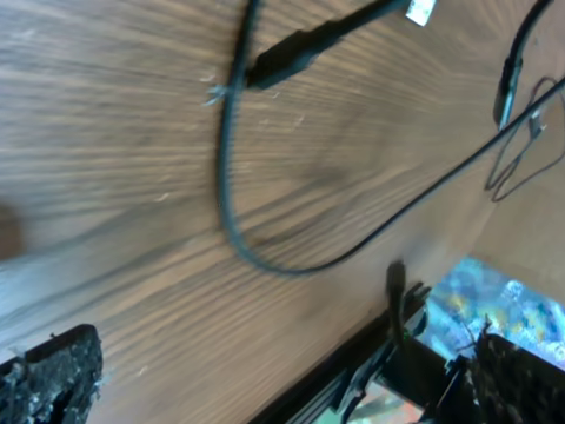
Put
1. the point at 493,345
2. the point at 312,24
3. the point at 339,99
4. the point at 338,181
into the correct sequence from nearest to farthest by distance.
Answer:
the point at 493,345
the point at 312,24
the point at 339,99
the point at 338,181

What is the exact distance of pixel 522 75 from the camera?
443 mm

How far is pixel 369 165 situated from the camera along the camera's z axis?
0.783ft

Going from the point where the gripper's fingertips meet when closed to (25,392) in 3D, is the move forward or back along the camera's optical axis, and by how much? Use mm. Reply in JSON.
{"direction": "back", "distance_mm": 26}

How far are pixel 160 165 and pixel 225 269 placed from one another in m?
0.068

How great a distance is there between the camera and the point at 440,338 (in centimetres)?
100.8

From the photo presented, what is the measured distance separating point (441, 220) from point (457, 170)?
0.087 meters

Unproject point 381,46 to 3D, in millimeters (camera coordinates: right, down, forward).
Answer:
(49, -81, 186)

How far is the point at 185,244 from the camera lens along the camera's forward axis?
0.148 meters

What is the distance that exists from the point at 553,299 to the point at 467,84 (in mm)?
732

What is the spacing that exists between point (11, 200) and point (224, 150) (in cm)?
6.6

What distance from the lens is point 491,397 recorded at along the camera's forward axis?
8.5 cm

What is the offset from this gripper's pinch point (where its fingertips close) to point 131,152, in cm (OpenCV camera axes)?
(-4.5, -5.1, 1.7)

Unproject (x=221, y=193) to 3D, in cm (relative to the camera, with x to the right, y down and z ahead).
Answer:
(-2.3, -0.7, 14.9)

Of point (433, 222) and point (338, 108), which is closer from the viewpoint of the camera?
point (338, 108)

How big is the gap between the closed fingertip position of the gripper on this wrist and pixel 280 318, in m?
0.154

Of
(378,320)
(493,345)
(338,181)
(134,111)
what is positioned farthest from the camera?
(378,320)

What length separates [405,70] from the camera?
21.6 cm

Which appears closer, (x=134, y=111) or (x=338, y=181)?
(x=134, y=111)

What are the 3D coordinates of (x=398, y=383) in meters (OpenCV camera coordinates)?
(0.126, 0.186, 0.409)

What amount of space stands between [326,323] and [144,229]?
227 mm

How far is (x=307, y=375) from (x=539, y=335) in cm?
76.8

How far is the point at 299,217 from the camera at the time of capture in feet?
0.667

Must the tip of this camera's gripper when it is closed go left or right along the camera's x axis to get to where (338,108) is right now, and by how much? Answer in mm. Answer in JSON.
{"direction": "right", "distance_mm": 26}

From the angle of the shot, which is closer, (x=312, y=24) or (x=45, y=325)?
(x=45, y=325)

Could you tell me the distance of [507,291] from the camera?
2.881 feet

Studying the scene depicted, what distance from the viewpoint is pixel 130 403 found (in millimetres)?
168
